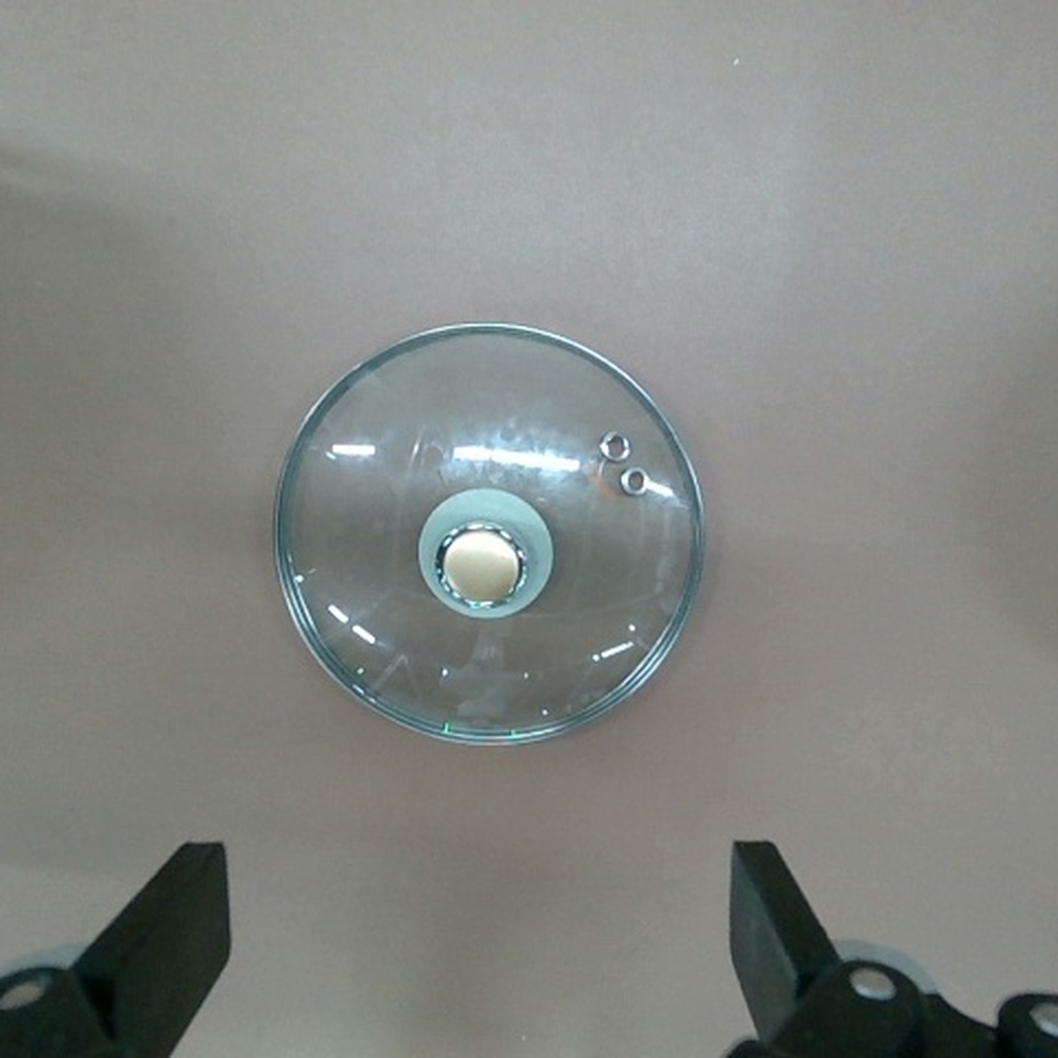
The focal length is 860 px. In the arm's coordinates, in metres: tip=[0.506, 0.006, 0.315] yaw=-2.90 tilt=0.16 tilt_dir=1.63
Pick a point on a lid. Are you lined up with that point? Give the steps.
Lid: pixel (483, 567)
Where the gripper would land: (530, 525)
Error right in the picture ≈ -0.023 m
Error up in the picture ≈ -0.016 m
Picture right, in the arm's axes = (cos(yaw), sin(yaw)) = (cos(-2.90), sin(-2.90)) = (-0.971, -0.239)
Picture up, in the arm's axes = (-sin(yaw), cos(yaw)) = (0.239, -0.971)
Move = error right × picture right + error up × picture up = -0.023 × (-0.971, -0.239) + (-0.016) × (0.239, -0.971) = (0.019, 0.021) m
New position = tip + move = (0.506, 0.006) + (0.019, 0.021) = (0.525, 0.027) m
Distance to move = √(0.019² + 0.021²) = 0.028 m
Lined up (within 0.02 m)? 0.028 ≥ 0.02, so no
